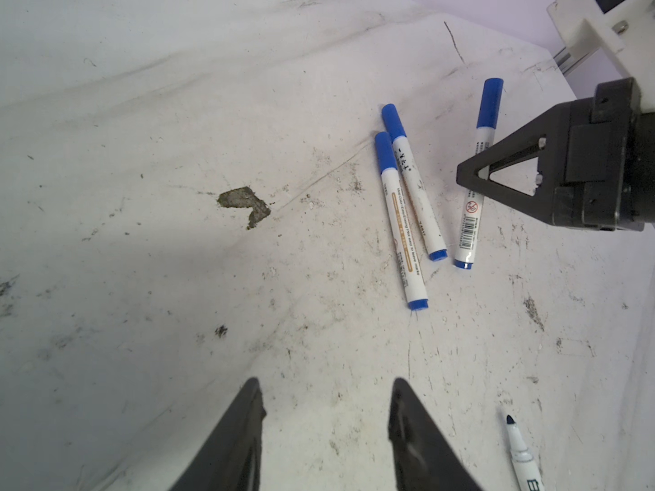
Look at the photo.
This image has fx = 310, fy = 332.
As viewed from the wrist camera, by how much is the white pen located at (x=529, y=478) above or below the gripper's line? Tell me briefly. 13.0 cm down in the wrist view.
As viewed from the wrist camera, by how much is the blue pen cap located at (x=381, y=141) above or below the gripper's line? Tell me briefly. 2.9 cm up in the wrist view.
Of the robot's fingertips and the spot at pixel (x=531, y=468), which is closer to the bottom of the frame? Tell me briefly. The spot at pixel (x=531, y=468) is closer to the bottom edge than the robot's fingertips.
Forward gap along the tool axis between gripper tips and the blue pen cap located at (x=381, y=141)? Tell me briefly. Roughly 19.7 cm ahead of the tips.
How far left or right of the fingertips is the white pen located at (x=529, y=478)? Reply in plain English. Roughly 12.5 cm to the right for the white pen located at (x=529, y=478).
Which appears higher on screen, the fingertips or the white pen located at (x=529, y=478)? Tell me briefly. In the 2D image, the fingertips appear higher than the white pen located at (x=529, y=478).
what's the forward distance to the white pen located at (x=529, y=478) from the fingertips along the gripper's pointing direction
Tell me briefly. 4.0 cm in the pointing direction.
